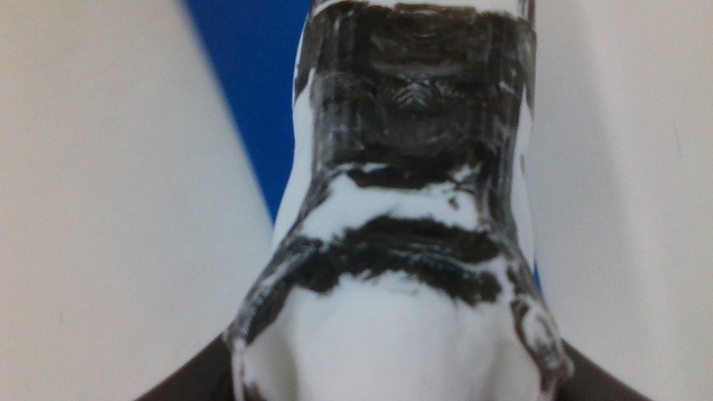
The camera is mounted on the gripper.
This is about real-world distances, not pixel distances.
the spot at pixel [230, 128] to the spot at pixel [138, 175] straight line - 36 mm
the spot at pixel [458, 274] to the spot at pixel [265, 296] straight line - 33 mm
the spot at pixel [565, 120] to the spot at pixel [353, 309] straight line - 175 mm
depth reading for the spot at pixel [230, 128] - 184 mm
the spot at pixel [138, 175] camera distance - 178 mm
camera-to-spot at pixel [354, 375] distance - 76 mm
